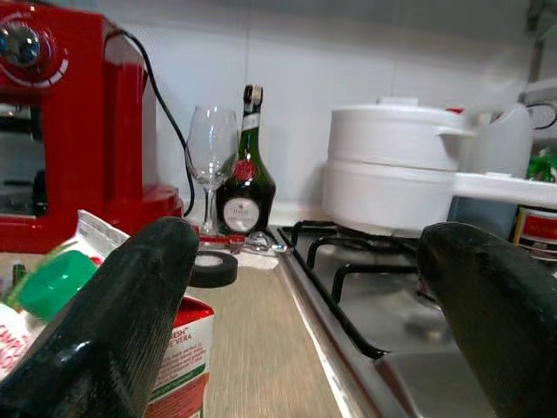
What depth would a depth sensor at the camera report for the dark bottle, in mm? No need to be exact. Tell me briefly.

541mm from the camera.

